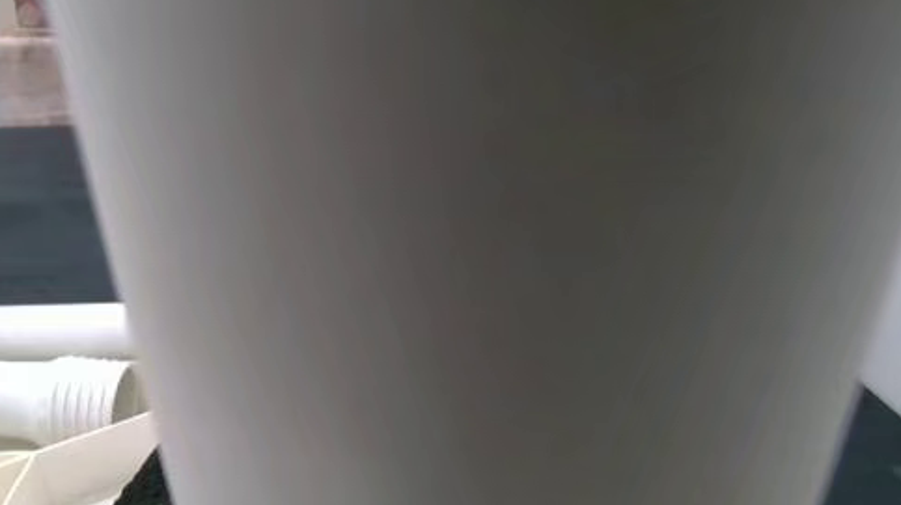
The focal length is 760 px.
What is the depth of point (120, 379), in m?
0.349
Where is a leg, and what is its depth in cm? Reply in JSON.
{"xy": [487, 289], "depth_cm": 4.2}
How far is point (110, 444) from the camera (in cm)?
33.1
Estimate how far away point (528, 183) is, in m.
0.040
